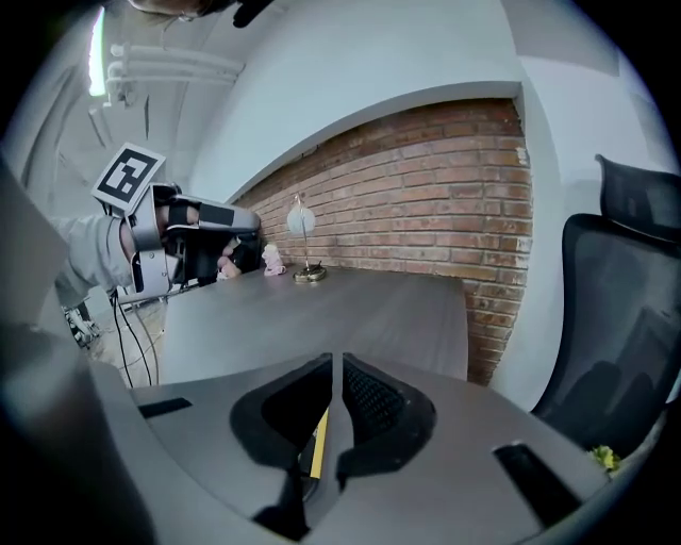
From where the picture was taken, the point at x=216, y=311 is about 48.6 cm away.
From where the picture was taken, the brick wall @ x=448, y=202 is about 48.2 cm away.
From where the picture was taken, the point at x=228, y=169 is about 121.1 cm away.
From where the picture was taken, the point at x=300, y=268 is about 94.4 cm away.
